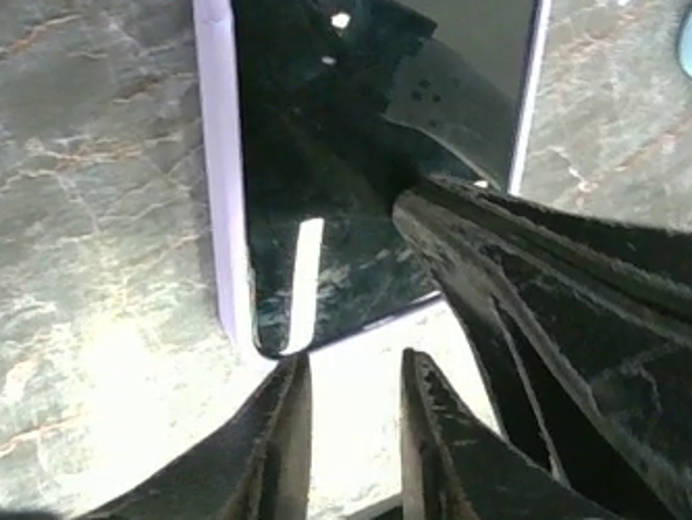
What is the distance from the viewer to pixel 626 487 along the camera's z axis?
0.392ft

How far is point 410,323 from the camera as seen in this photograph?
0.705ft

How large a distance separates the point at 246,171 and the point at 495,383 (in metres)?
0.066

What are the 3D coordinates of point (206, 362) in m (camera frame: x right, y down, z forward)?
(-0.031, 0.023, 0.185)

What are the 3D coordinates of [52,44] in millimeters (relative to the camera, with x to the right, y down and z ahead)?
(-47, -35, 132)

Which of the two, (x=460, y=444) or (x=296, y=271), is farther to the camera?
(x=296, y=271)

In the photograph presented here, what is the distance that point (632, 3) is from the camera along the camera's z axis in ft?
0.666

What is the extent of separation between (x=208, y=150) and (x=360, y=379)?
0.291 ft

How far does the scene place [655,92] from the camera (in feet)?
0.746

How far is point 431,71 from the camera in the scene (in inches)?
6.48

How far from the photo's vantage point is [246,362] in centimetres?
19.2

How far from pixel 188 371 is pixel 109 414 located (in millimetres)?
19

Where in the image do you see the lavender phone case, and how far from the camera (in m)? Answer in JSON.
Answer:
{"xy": [208, 82], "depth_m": 0.145}

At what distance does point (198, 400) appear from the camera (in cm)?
18.9

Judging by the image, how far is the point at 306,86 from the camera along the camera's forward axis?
0.495 feet

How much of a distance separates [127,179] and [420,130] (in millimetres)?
60

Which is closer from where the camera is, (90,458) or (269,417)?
(269,417)
